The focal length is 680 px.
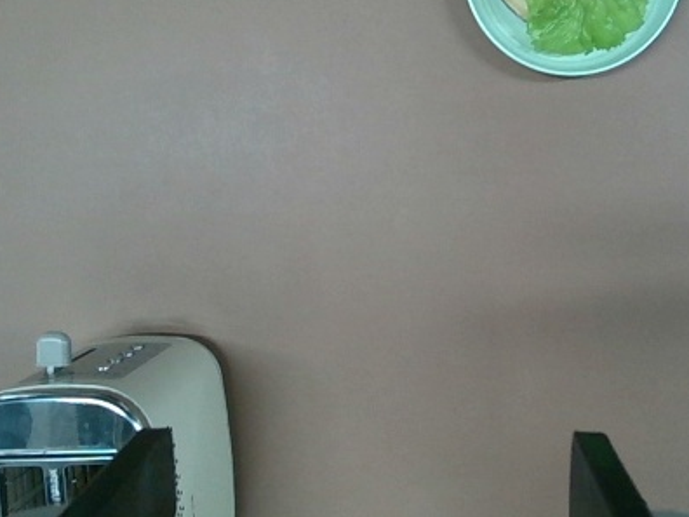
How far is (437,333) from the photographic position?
657 millimetres

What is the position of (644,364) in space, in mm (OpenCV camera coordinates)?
(290, 103, 632)

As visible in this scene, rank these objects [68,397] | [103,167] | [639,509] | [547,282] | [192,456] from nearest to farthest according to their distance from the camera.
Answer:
[639,509] < [68,397] < [192,456] < [547,282] < [103,167]

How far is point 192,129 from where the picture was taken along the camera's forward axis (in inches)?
26.20

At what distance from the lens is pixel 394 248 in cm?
65.2

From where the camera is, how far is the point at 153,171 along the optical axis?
2.220 feet

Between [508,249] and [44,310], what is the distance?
0.467 metres

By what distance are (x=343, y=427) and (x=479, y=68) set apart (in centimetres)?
37.4

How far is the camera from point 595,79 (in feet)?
1.977

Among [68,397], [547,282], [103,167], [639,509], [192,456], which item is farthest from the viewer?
[103,167]

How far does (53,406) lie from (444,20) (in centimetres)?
46.1

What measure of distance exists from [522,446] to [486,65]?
0.372 metres

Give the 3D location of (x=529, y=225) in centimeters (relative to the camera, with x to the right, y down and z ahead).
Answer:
(17.7, -3.2, 63.0)

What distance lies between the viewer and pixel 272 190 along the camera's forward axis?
0.662m

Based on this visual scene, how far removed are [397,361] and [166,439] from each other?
521mm

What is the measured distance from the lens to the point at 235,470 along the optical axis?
707mm

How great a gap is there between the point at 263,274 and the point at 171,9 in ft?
0.884

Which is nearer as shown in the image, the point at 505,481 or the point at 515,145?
the point at 515,145

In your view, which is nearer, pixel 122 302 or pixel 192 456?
pixel 192 456

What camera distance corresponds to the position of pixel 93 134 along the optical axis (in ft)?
2.232

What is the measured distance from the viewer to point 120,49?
26.17 inches

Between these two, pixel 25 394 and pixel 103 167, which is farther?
pixel 103 167

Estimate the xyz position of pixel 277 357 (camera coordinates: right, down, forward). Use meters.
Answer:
(-0.064, 0.097, 0.684)
